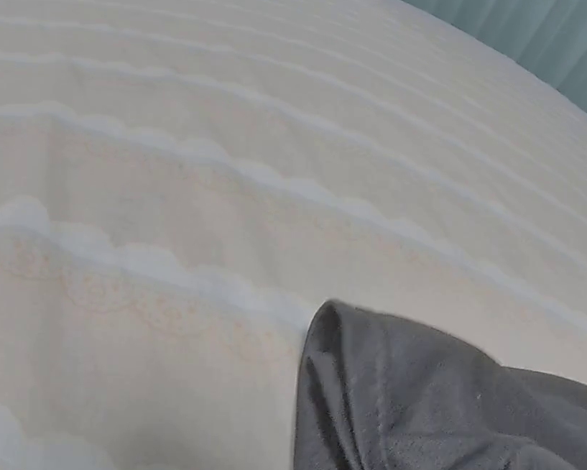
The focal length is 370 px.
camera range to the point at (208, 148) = 0.200 m.
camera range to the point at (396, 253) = 0.189 m.
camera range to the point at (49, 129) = 0.178 m.
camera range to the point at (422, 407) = 0.117 m.
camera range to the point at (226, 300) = 0.136 m.
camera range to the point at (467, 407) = 0.123 m.
